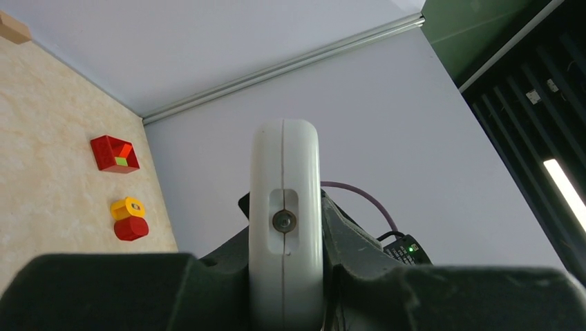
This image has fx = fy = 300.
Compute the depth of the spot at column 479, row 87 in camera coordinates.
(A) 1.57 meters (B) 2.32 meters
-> B
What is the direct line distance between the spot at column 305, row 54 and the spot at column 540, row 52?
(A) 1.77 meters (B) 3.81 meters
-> A
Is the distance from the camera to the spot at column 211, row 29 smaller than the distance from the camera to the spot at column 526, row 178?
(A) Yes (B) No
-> A
